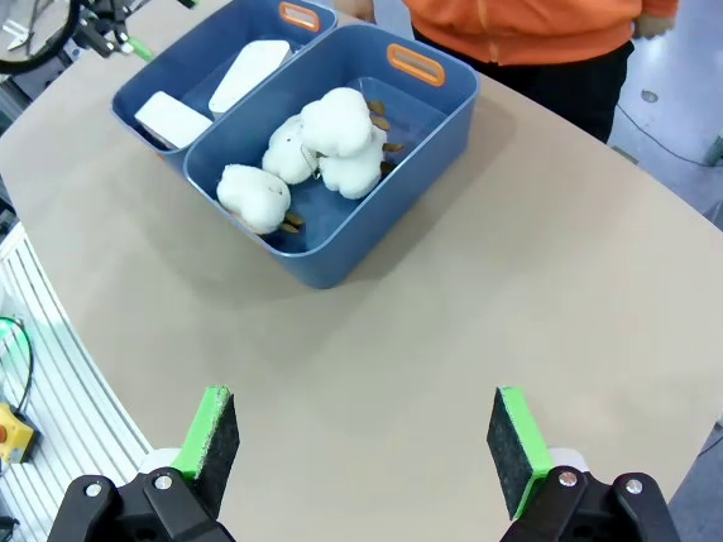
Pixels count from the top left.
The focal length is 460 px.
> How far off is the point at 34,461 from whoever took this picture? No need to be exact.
23 inches.
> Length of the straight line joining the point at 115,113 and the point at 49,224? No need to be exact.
8 inches.
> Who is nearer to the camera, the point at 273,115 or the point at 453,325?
The point at 453,325.
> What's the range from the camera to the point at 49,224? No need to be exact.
23 inches.
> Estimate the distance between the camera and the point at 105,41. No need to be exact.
16 inches.
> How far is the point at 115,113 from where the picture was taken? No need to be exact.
20 inches.
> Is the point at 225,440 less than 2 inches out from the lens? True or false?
False.
